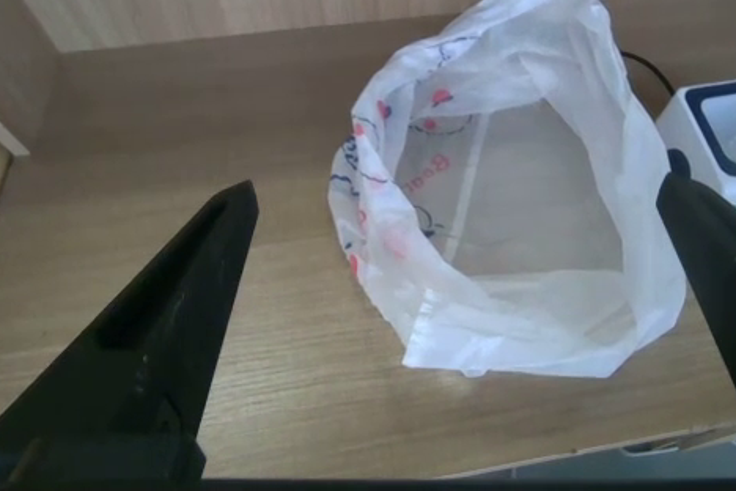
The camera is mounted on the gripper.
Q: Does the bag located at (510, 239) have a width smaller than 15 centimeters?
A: No
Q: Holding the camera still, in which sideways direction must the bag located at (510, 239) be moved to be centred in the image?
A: Left
